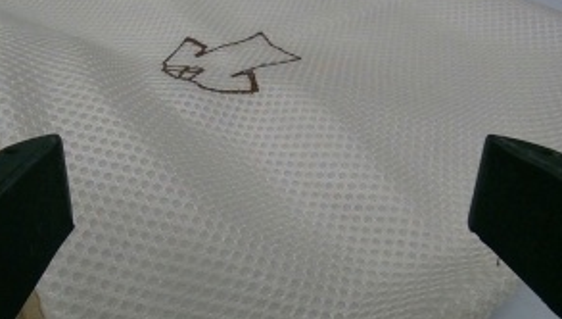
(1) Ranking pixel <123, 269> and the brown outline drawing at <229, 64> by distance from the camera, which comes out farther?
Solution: the brown outline drawing at <229, 64>
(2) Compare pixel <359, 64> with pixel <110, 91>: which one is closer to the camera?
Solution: pixel <110, 91>
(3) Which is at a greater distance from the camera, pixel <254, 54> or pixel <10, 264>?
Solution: pixel <254, 54>
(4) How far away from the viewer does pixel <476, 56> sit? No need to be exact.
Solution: 23 centimetres
